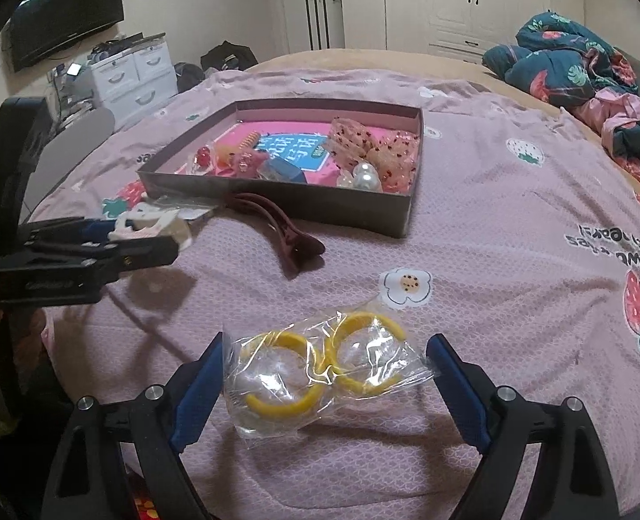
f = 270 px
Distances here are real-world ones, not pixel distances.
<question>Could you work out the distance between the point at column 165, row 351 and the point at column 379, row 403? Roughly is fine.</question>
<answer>about 14 centimeters</answer>
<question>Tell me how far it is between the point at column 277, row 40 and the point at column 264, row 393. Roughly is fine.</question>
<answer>about 375 centimeters</answer>
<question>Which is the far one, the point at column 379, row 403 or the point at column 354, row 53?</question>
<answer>the point at column 354, row 53</answer>
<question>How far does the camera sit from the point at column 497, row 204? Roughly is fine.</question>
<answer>about 22 centimeters</answer>
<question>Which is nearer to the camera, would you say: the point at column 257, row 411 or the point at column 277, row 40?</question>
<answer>the point at column 257, row 411</answer>
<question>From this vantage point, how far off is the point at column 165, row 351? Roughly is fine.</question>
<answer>about 15 centimeters</answer>
